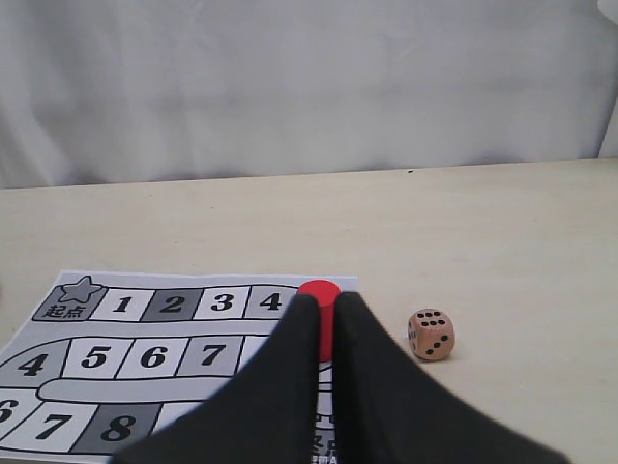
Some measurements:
Tell me the distance from the viewpoint to point (x=385, y=117).
A: 32.8 centimetres B: 69.3 centimetres
Answer:
B: 69.3 centimetres
Judging from the image, how far is point (x=251, y=80) from point (x=117, y=257)?
A: 13.4 centimetres B: 28.2 centimetres
Answer:
B: 28.2 centimetres
What's the z-distance of point (x=251, y=80) from the camera?
A: 129.5 centimetres B: 66.1 centimetres
Answer:
B: 66.1 centimetres
From the viewpoint of this shot, is point (x=105, y=431) under 15 centimetres away?
A: No B: Yes
Answer:
A: No
Is point (x=379, y=243) nearer than 86 centimetres to the camera or not?
A: No B: Yes
Answer:
B: Yes
Where along the depth axis is point (x=122, y=173), counting from the camera?
A: 34.8 centimetres B: 16.6 centimetres C: 72.6 centimetres
Answer:
C: 72.6 centimetres
What distance separates point (x=117, y=257) from the camera?
A: 13.9 centimetres B: 7.0 centimetres C: 27.8 centimetres D: 55.5 centimetres
Answer:
D: 55.5 centimetres
If I'm looking through this camera, how far away is point (x=226, y=310)?
A: 131.0 centimetres B: 46.7 centimetres C: 78.2 centimetres D: 27.9 centimetres
Answer:
B: 46.7 centimetres
